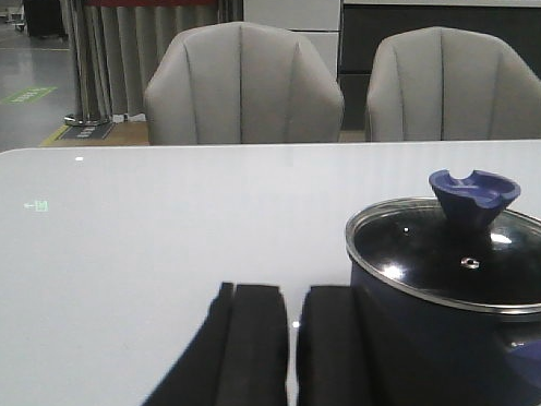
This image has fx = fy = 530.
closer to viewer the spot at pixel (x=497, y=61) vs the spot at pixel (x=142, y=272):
spot at pixel (x=142, y=272)
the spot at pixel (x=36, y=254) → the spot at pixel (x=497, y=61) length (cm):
124.8
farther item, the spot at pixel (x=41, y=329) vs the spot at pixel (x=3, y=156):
spot at pixel (x=3, y=156)
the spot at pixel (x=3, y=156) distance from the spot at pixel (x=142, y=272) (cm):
45.9
